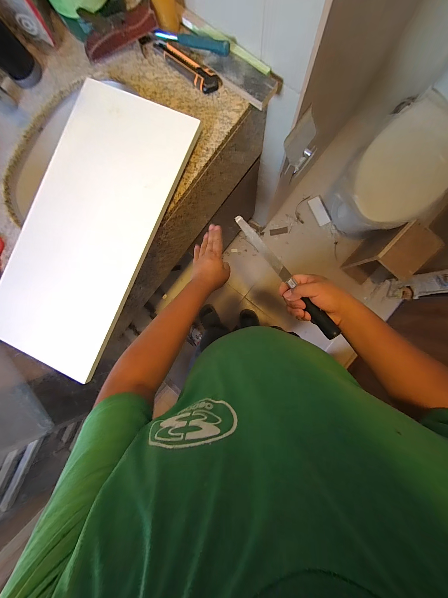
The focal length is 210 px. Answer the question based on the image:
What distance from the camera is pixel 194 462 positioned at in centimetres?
17.7

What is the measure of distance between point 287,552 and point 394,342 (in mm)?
305

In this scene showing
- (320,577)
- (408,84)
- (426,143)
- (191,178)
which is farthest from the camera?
(408,84)

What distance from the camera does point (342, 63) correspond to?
105.8 cm

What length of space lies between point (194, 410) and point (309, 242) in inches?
53.91

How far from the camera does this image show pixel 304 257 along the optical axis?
4.560 ft

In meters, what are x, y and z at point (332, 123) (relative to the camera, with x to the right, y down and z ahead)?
(0.657, -1.055, 1.249)

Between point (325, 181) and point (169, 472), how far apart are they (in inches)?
61.63

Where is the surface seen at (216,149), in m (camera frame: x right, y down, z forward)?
(-0.019, -0.364, 0.506)

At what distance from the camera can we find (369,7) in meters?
0.898

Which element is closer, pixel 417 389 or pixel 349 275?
pixel 417 389

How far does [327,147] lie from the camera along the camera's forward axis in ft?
4.374

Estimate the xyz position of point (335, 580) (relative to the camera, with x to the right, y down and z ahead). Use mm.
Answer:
(59, 148, 109)

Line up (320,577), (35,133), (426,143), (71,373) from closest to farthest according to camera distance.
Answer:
(320,577) < (35,133) < (71,373) < (426,143)

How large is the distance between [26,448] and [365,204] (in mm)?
1871

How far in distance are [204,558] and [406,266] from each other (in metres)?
1.190

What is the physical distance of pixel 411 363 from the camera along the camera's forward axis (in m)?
0.301

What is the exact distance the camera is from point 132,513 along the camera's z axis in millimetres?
155

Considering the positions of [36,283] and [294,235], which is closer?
[36,283]

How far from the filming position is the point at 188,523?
0.142 metres

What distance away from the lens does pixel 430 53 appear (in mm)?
894

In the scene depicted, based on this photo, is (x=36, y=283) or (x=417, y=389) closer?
(x=417, y=389)

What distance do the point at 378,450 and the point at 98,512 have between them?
0.730ft
